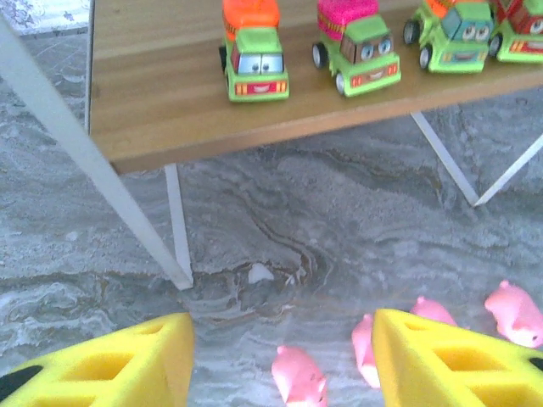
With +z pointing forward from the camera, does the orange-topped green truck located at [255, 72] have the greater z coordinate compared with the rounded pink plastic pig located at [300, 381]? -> no
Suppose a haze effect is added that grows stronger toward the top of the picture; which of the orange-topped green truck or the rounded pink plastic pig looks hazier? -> the orange-topped green truck
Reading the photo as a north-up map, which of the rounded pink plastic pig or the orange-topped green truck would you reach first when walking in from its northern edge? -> the orange-topped green truck
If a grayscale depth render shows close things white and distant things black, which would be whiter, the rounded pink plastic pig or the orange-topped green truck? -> the orange-topped green truck
